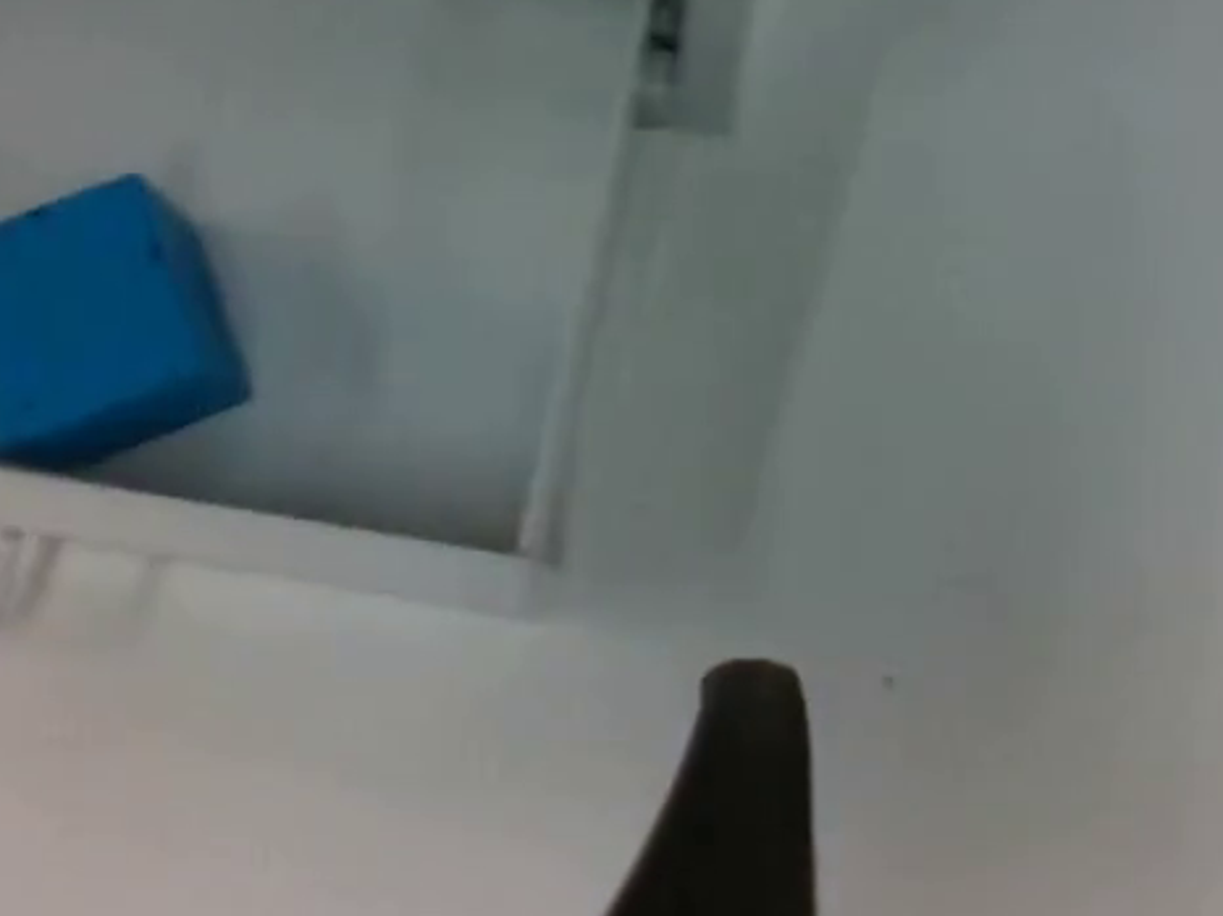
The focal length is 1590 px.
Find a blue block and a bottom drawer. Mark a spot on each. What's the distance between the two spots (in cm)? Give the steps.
Blue block: at (85, 311), depth ≈ 37.4 cm
Bottom drawer: at (376, 90), depth ≈ 44.6 cm
Gap across the image ≈ 8.3 cm
Depth gap = 44.6 − 37.4 = 7.2 cm
Straight-line distance = √(gap across the image² + depth gap²) = √(8.3² + 7.2²) = 11.0 cm
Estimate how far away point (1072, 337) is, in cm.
42.7
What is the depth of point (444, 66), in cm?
44.8
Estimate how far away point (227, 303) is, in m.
0.425
